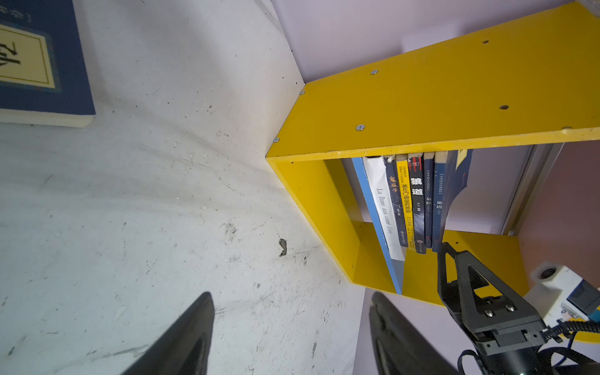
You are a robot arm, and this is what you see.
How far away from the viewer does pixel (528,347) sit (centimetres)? roughly 23.0 centimetres
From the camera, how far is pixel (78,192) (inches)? roughly 6.0 inches
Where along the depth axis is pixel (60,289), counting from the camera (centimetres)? roughly 14.5 centimetres
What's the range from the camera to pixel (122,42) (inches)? roughly 6.9 inches
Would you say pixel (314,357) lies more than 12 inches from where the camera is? yes
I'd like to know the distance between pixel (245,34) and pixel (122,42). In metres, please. roughly 0.162 metres
